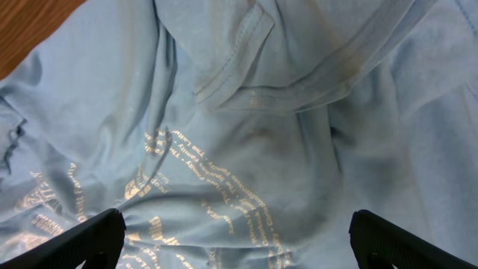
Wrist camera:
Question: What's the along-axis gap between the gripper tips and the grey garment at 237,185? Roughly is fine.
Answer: Looks like 10 cm.

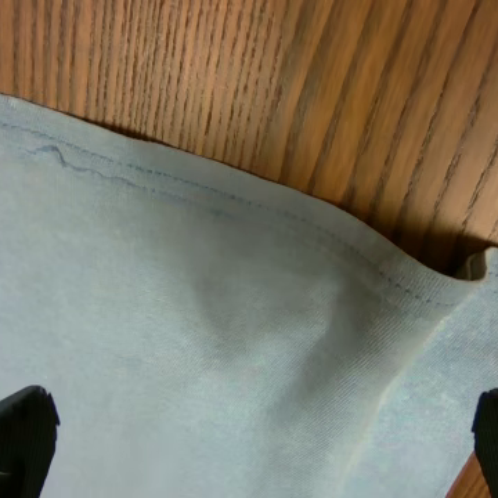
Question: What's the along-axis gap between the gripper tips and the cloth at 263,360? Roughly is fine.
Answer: Looks like 7 cm.

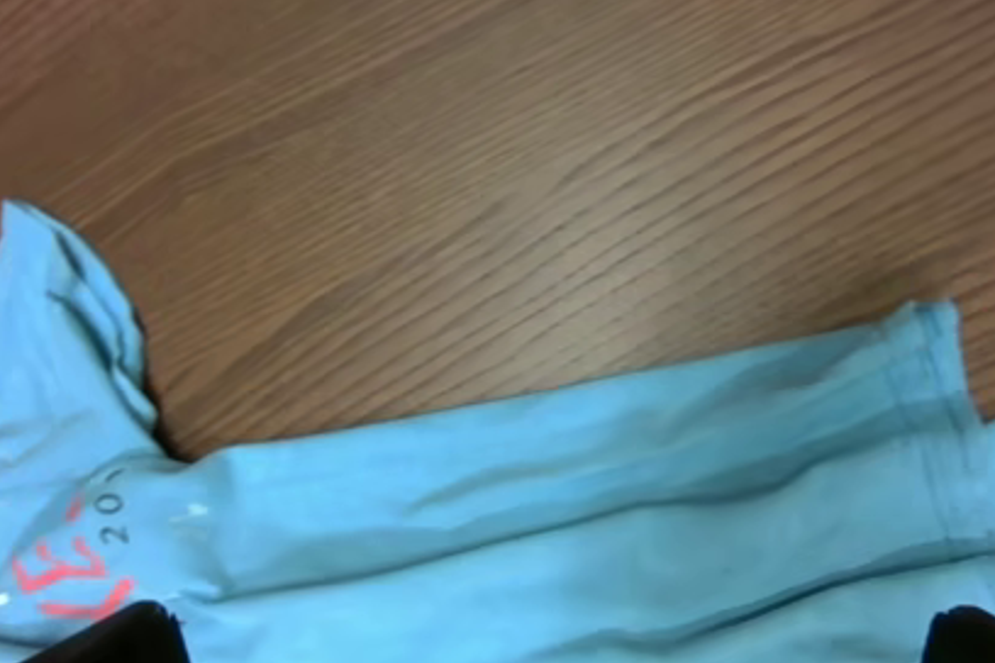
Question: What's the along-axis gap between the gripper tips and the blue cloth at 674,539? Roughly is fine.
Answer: Looks like 25 cm.

